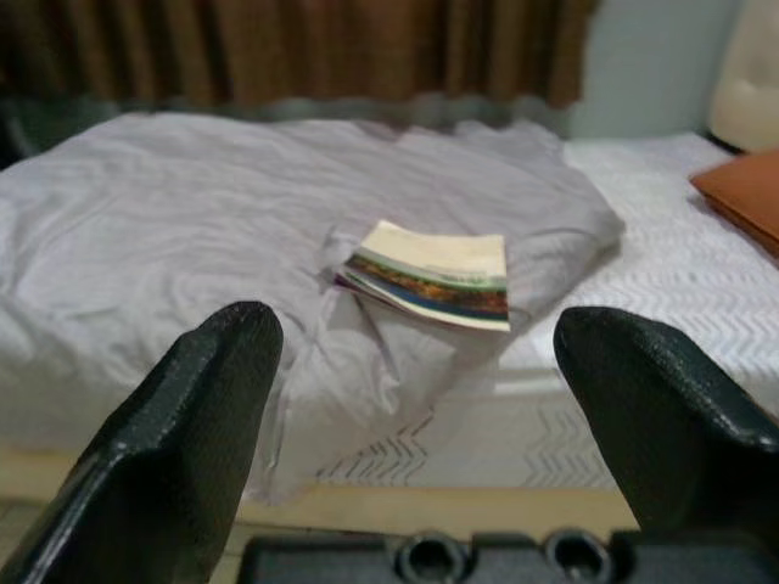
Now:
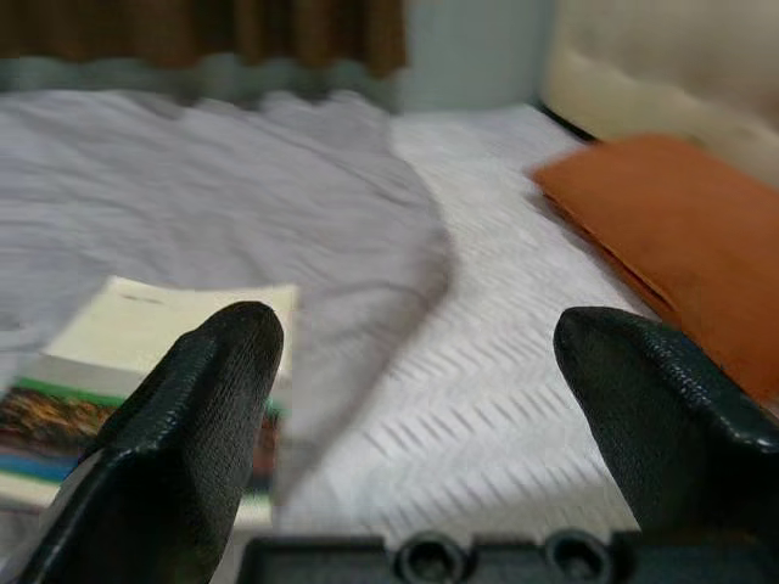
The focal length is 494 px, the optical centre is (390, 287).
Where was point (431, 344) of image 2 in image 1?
[603, 281]
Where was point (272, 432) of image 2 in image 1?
[501, 299]
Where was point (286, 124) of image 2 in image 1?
[477, 143]
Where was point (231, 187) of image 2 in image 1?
[440, 183]
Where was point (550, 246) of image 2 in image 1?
[708, 232]
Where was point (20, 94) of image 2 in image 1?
[287, 123]
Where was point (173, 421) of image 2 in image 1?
on the gripper
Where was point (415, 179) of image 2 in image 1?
[587, 182]
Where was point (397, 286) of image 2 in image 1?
[582, 233]
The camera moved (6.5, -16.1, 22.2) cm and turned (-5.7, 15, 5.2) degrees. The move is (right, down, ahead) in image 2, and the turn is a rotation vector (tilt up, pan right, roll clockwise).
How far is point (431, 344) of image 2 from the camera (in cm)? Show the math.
Match in image 1: (603, 281)
Lens distortion: small
With the camera's turn undone = (603, 281) rotated by (5.7, -15, -5.2) degrees = (460, 221)
Shift in y = 221 - 344 = -123 px
Pixels from centre = 221 - 287 = -66 px
Depth = (focal length × move down - pixels from centre × move ahead) / shift = (494 × (-16.1) - (-66) × 22.2) / (-123) = (-7953.4 - (-1465.2)) / (-123) = -6488.2 / (-123) = 52.7 cm
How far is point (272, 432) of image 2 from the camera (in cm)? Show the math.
Match in image 1: (501, 299)
Lens distortion: small
With the camera's turn undone = (501, 299) rotated by (5.7, -15, -5.2) degrees = (368, 246)
Shift in y = 246 - 432 = -186 px
Pixels from centre = 246 - 287 = -41 px
Depth = (focal length × move down - pixels from centre × move ahead) / shift = (494 × (-16.1) - (-41) × 22.2) / (-186) = (-7953.4 - (-910.2)) / (-186) = -7043.2 / (-186) = 37.9 cm
